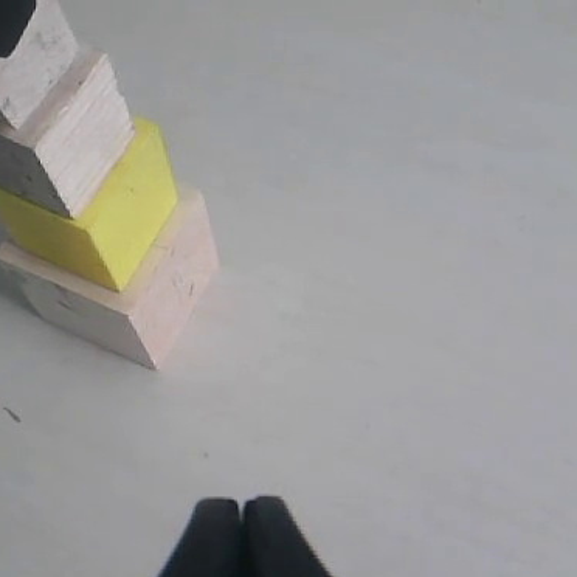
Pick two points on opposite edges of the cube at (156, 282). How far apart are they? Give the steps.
Real size ~ 10.7 cm
Edge pixels: (43, 318), (218, 263)
Size in pixels = sqrt((218 - 43)**2 + (318 - 263)**2) = 183 px
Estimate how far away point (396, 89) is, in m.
0.504
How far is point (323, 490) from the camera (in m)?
0.403
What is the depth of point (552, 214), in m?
0.454
